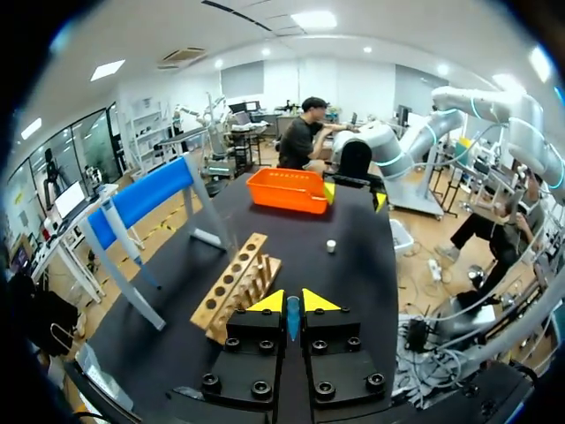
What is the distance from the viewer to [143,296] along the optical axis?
0.350 metres

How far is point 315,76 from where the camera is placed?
3.922m

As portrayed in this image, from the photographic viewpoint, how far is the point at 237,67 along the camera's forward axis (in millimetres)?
4231

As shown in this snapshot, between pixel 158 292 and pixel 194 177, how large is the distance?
30.9 cm

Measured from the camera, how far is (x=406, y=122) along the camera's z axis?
375.8 cm

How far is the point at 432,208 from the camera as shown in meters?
1.850

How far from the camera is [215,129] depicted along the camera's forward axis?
8.333 ft

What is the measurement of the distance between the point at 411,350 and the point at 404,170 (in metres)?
0.959

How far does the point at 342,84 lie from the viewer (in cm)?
386.8

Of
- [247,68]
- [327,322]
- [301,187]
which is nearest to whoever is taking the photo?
[327,322]

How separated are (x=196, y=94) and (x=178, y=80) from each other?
2.666 ft

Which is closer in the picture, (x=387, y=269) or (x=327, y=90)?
(x=387, y=269)

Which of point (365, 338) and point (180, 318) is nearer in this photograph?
point (365, 338)

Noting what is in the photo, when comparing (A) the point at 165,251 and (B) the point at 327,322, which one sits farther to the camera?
(A) the point at 165,251

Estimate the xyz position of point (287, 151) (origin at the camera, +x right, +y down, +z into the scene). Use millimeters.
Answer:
(-42, -683, 1752)

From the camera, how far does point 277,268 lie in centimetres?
43.6

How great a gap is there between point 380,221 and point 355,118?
1440 mm

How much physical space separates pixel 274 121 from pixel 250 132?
3.116m

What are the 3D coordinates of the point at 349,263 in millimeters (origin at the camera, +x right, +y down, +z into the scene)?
(147, 109, 457)

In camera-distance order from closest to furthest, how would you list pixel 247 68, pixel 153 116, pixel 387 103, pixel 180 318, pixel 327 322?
pixel 327 322, pixel 180 318, pixel 153 116, pixel 387 103, pixel 247 68

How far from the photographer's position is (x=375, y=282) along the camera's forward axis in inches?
15.90

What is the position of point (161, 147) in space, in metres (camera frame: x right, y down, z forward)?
(-2.472, -1.398, 2.749)

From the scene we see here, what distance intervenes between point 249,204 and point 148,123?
468.3 centimetres
